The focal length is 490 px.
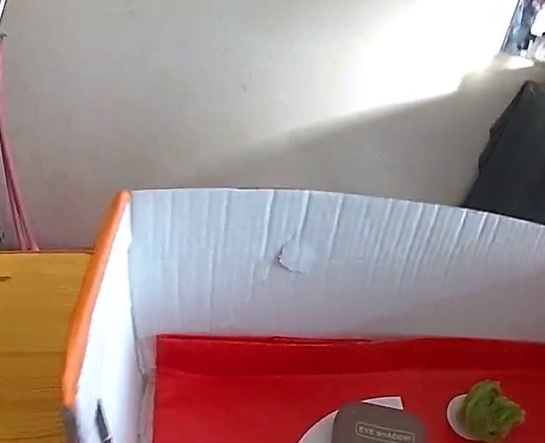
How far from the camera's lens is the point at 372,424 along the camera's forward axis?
20.8 cm

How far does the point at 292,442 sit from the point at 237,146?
3.342ft

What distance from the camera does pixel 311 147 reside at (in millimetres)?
1192

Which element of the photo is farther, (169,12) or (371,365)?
(169,12)

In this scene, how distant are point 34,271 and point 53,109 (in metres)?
0.925

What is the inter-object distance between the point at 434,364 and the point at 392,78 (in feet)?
3.191

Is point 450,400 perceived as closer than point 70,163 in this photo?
Yes

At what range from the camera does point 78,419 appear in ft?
0.343

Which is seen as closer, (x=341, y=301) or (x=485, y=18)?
(x=341, y=301)

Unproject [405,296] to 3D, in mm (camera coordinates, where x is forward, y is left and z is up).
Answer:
(234, -65, -36)

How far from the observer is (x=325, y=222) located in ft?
0.689

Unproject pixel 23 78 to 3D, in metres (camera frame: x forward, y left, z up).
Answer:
(1.029, 0.581, 0.369)

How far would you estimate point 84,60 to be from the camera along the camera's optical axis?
1034 millimetres

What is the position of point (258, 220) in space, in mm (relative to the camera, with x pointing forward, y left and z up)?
(205, 6, 0)

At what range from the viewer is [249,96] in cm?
111.9

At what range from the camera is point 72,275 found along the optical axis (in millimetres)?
296

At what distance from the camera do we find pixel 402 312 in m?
0.239

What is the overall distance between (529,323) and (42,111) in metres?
1.133

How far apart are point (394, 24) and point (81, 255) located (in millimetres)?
953

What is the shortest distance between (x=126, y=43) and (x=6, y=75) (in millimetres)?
298

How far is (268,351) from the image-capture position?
9.18 inches
